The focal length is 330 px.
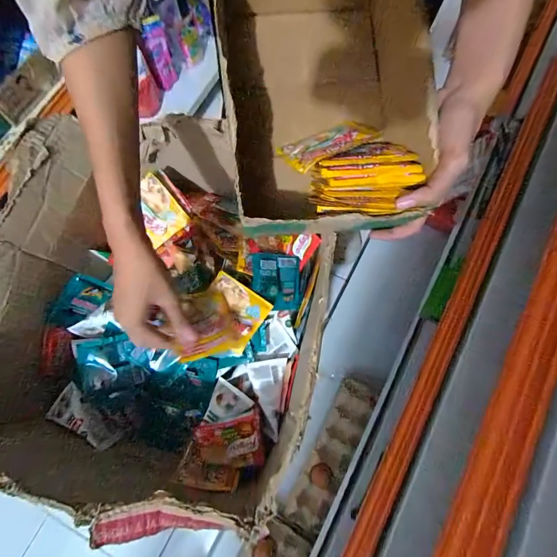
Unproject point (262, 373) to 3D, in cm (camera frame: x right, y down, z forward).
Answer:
(-2.2, 13.1, 44.6)

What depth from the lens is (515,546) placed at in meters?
0.184

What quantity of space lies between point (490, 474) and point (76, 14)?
16.74 inches

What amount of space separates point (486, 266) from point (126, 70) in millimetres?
418

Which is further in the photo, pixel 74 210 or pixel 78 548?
pixel 78 548

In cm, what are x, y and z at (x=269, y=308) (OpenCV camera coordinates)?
(-1.2, 4.0, 44.1)

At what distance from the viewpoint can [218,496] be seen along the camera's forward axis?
398 millimetres

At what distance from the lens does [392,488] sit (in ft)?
1.096

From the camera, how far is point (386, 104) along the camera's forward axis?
362 millimetres

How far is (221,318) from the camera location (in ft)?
1.349

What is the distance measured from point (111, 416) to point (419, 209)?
18.16 inches

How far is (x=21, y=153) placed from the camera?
384 mm

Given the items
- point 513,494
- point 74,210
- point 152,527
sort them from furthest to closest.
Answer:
point 74,210 → point 152,527 → point 513,494

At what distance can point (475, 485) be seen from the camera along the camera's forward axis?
212 millimetres

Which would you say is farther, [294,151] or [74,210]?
[74,210]

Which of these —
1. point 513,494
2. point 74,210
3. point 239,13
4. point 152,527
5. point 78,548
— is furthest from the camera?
point 78,548

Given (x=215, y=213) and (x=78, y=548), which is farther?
(x=78, y=548)

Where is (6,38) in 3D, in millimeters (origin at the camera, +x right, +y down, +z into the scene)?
(-522, -462, 630)

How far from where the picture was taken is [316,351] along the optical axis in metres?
0.322

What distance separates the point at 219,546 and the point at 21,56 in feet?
3.644

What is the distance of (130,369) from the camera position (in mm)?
458

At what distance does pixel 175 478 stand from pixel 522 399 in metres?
0.409

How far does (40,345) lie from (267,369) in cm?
30.2
